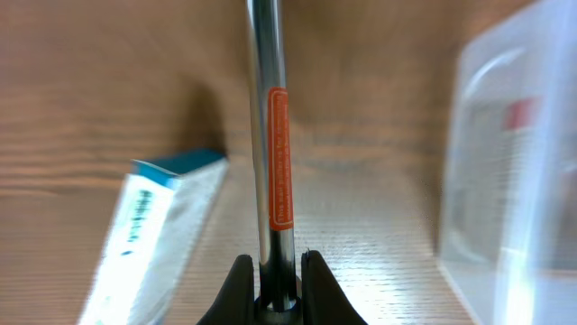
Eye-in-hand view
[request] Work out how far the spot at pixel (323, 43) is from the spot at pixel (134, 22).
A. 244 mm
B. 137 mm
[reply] B.
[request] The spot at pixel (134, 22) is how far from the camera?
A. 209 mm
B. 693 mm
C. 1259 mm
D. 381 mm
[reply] A.
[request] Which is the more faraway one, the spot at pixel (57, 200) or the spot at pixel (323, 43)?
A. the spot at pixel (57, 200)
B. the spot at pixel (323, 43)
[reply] A.
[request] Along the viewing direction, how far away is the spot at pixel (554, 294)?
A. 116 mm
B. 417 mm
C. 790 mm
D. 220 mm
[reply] D.
